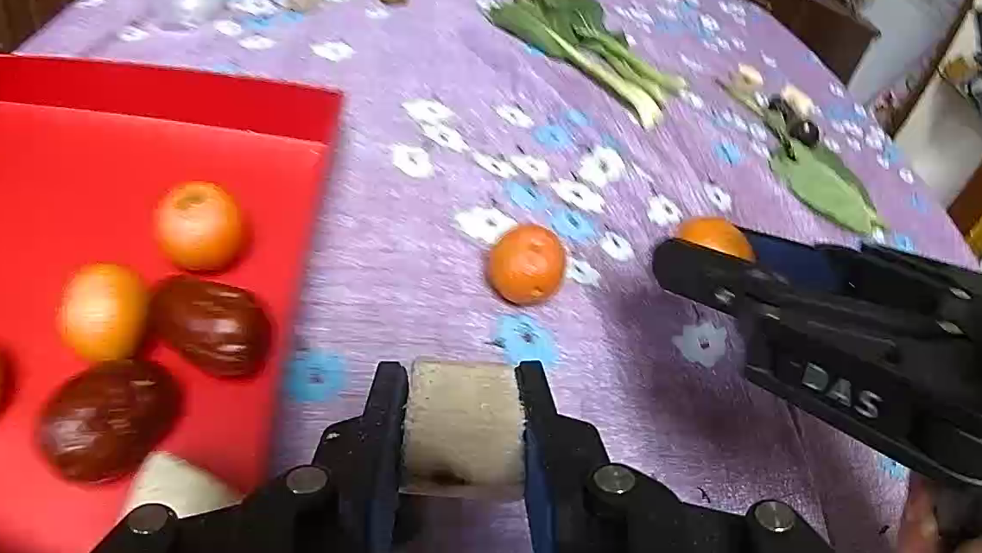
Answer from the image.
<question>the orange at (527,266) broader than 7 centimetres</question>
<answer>no</answer>
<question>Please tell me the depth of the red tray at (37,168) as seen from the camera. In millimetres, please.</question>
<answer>203 millimetres</answer>
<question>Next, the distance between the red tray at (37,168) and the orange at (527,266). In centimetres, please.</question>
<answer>24.3 centimetres</answer>
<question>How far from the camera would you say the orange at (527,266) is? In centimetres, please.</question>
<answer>20.7 centimetres</answer>
